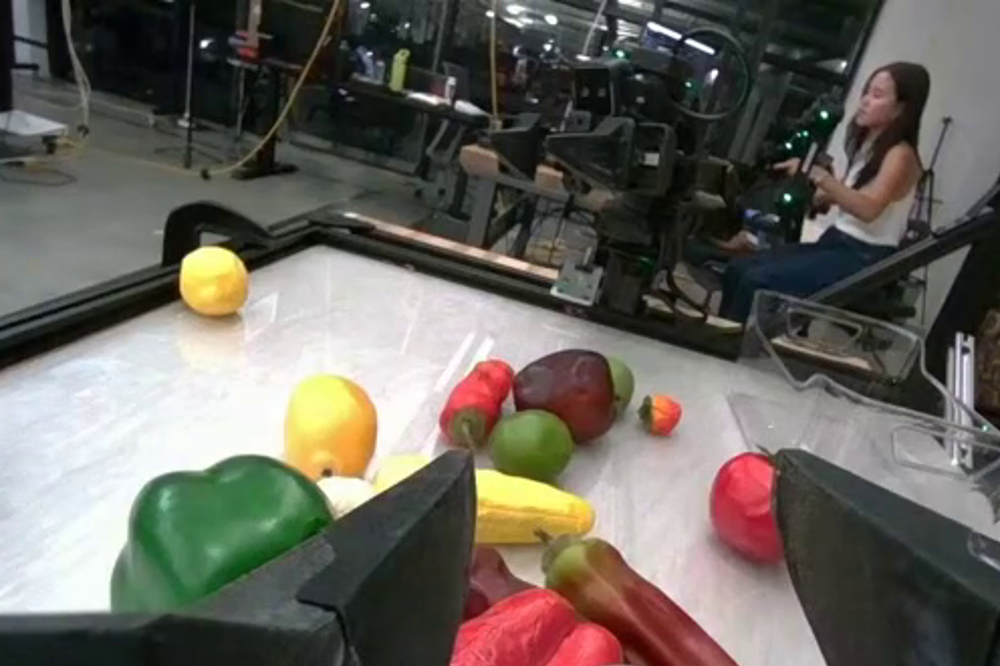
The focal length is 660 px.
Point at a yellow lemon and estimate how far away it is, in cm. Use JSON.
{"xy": [216, 275], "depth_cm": 50.5}
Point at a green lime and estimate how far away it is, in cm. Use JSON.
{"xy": [529, 445], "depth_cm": 40.3}
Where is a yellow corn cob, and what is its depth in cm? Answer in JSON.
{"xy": [525, 505], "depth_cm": 35.2}
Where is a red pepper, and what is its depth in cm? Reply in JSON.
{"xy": [623, 604], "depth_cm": 27.7}
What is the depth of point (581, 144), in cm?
53.4
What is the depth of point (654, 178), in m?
0.56
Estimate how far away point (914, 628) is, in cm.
7.0
